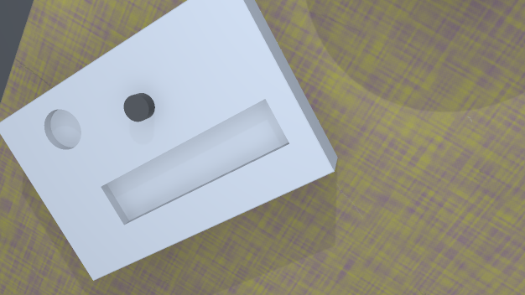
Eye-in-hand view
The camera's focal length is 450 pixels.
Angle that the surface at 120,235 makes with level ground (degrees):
0°
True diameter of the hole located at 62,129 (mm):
22 millimetres
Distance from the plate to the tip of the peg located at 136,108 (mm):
7 millimetres
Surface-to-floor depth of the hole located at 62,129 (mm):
5 millimetres
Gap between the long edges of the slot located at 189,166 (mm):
24 millimetres
